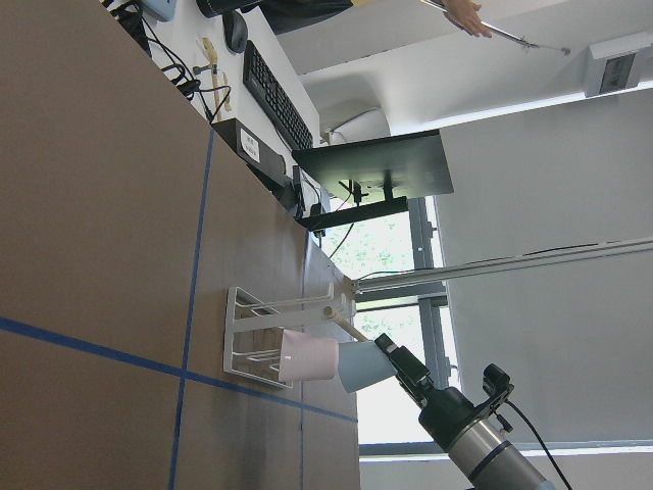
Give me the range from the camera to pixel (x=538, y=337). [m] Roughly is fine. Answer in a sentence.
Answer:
The camera is separated from pixel (x=538, y=337) by 2.29 m.
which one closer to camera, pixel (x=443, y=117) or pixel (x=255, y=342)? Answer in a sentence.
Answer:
The nearer to the camera, of pixel (x=443, y=117) and pixel (x=255, y=342), is pixel (x=255, y=342).
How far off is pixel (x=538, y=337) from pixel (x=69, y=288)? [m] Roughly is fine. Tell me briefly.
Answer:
Straight-line distance, pixel (x=69, y=288) to pixel (x=538, y=337): 2.25 m.
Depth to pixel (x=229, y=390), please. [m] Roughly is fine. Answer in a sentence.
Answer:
The camera depth at pixel (x=229, y=390) is 0.71 m.
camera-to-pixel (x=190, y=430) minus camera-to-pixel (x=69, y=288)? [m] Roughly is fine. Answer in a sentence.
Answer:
The depth of pixel (x=190, y=430) exceeds that of pixel (x=69, y=288) by 0.14 m.
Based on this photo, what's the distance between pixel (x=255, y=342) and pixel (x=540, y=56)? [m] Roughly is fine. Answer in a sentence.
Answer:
The distance of pixel (x=255, y=342) from pixel (x=540, y=56) is about 2.15 m.
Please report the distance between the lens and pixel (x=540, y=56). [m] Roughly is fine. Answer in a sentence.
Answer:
The camera sees pixel (x=540, y=56) at a depth of 2.27 m.
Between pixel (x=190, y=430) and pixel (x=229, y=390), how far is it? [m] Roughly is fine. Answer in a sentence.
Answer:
The estimated distance from pixel (x=190, y=430) to pixel (x=229, y=390) is 0.11 m.
